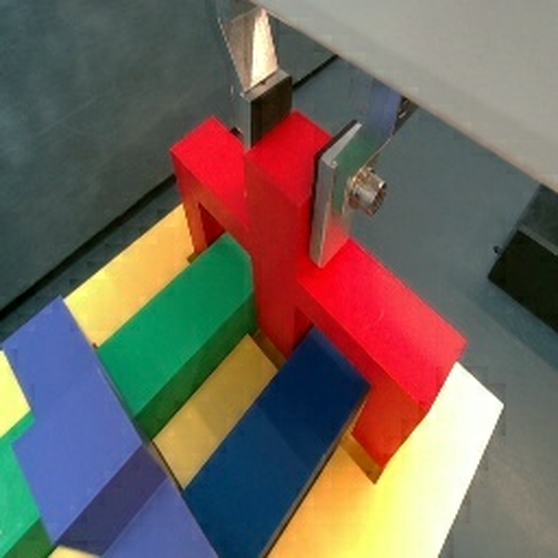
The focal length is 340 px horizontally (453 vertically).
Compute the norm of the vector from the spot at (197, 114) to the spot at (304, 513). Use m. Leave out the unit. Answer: 0.303
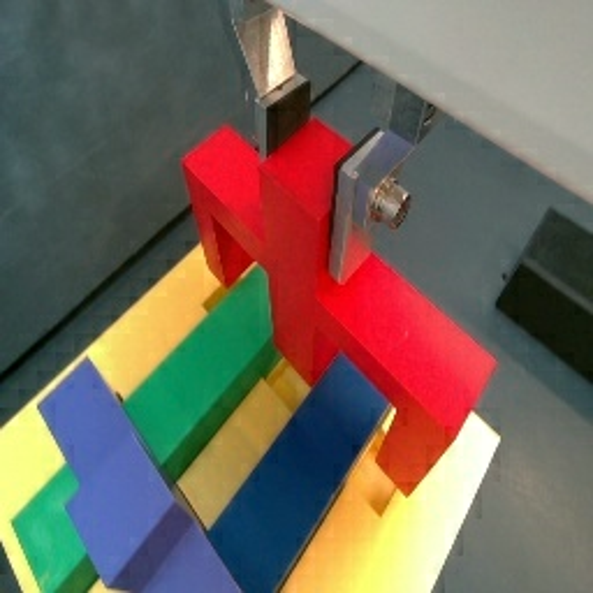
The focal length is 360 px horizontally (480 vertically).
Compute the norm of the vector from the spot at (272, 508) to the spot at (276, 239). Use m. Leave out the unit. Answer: 0.101
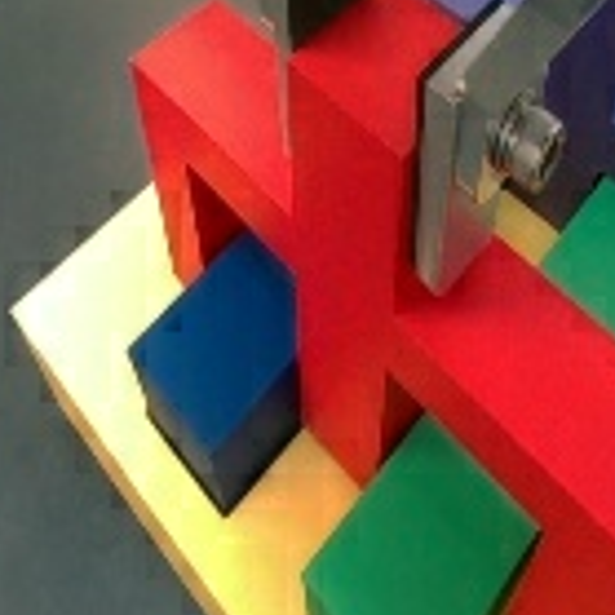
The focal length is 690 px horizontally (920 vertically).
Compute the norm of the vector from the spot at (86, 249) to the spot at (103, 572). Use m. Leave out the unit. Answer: 0.089
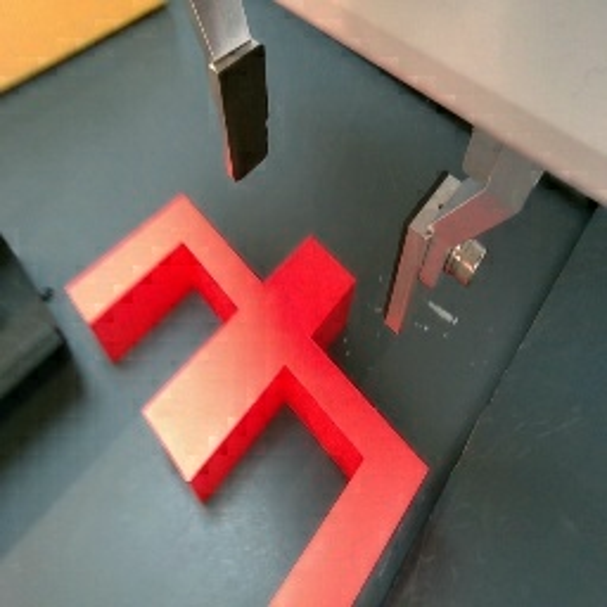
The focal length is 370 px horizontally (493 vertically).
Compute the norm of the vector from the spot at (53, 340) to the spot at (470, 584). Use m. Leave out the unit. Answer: 0.177
